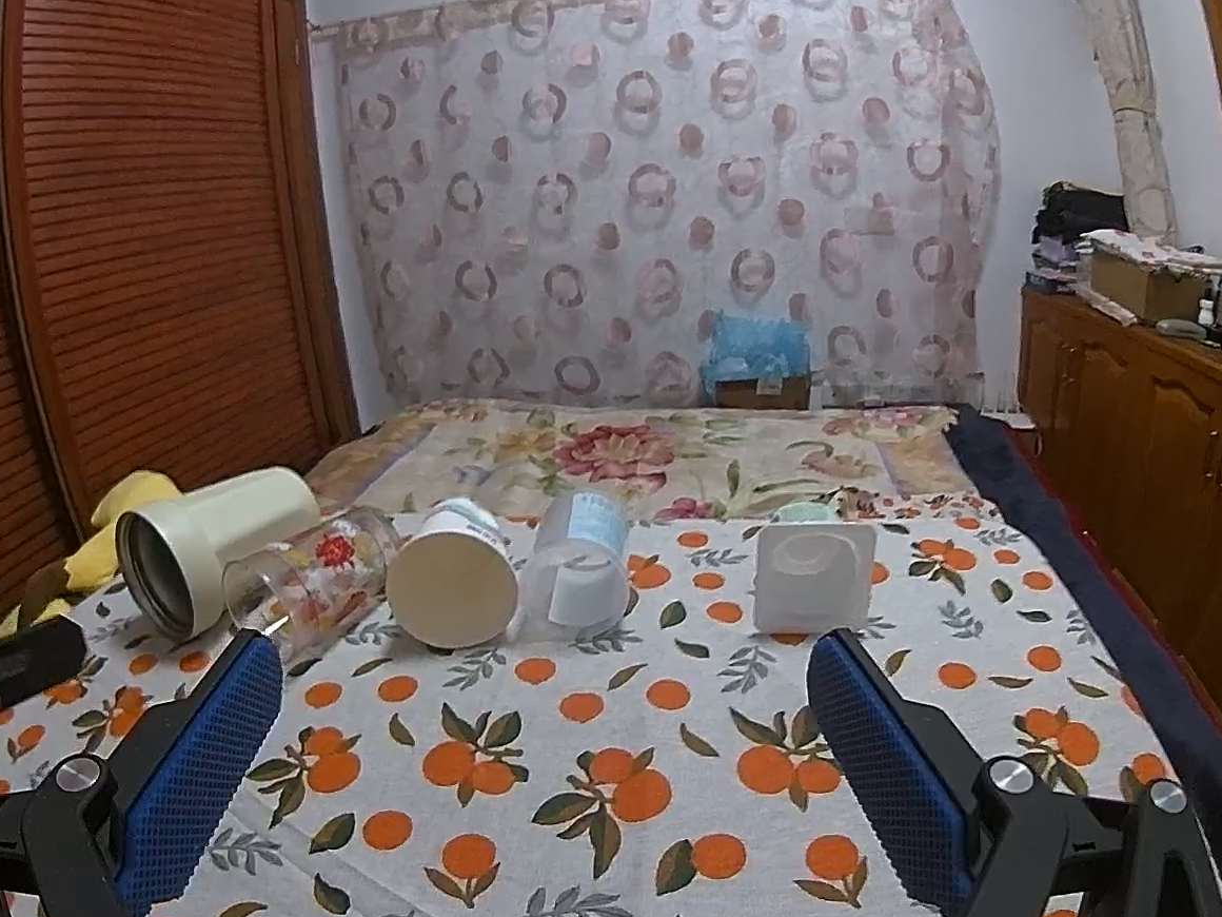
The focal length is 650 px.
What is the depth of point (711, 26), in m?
1.742
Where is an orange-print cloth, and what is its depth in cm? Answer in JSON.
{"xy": [597, 876], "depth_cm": 20.2}
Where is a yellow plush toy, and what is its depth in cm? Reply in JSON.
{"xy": [59, 585], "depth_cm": 55.0}
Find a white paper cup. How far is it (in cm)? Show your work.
Location: (451, 585)
Opposite edges: (408, 541), (509, 621)
Apparent size = sqrt((509 - 408)^2 + (621 - 541)^2) = 129 px
True size: about 6.9 cm
Depth = focal length * true size / apparent size = 650 * 6.9 / 129 = 34.8 cm
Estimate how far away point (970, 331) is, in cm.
180.8
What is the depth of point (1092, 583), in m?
0.678
